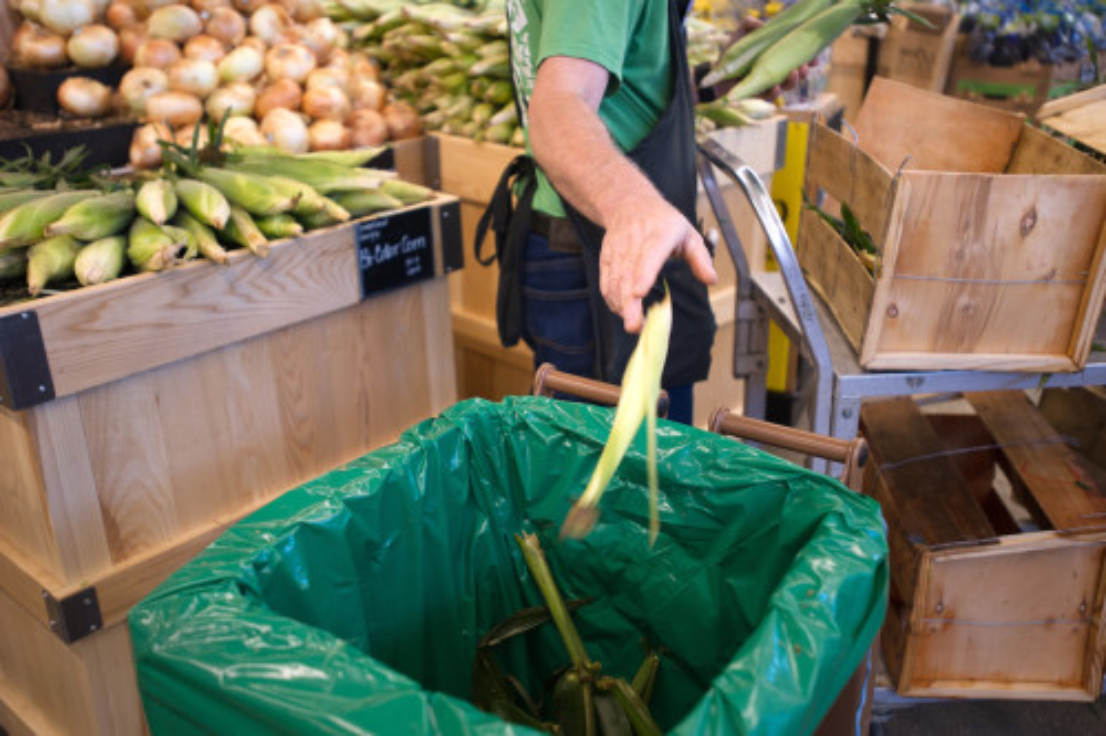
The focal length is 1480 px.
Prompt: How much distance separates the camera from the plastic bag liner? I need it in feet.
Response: About 4.1 ft.

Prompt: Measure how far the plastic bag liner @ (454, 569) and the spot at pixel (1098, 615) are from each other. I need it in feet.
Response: About 2.4 ft.

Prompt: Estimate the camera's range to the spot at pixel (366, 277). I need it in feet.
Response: About 5.2 ft.

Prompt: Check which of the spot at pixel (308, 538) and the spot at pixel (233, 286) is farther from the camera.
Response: The spot at pixel (233, 286).

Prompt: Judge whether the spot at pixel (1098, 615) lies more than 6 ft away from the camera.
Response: No.

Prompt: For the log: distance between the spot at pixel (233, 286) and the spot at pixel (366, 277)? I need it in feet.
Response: About 0.6 ft.

